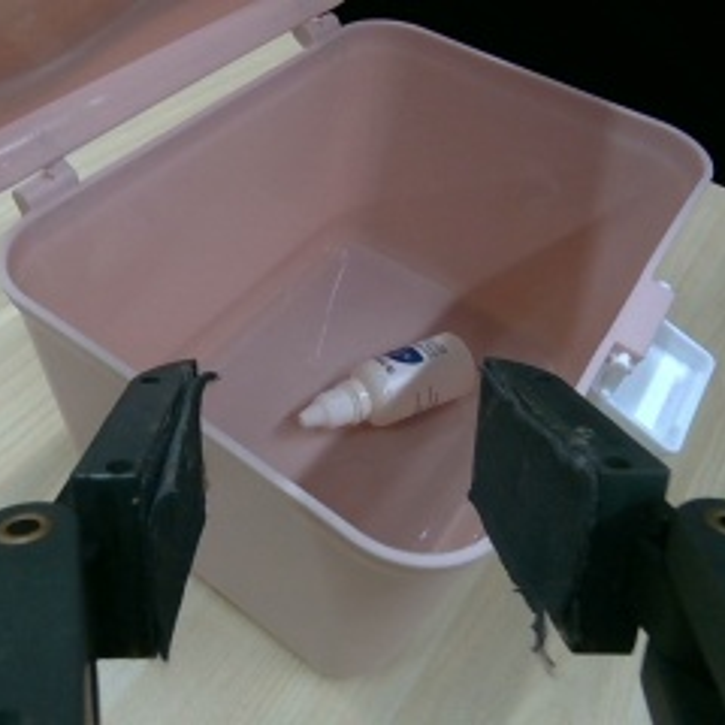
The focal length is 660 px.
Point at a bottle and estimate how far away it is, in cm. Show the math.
Pixel: (415, 376)
Edges: (300, 421), (473, 356)
Size in the image = √((473 - 300)² + (421 - 356)²) = 185 px
Physical size ≈ 8.9 cm
Depth = focal length · physical size / size in the image = 660 · 8.9 / 185 = 31.8 cm
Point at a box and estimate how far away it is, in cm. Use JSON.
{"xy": [412, 194], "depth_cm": 33.2}
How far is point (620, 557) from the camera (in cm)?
7.2
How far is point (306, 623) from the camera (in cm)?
20.6
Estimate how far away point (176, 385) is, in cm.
9.3
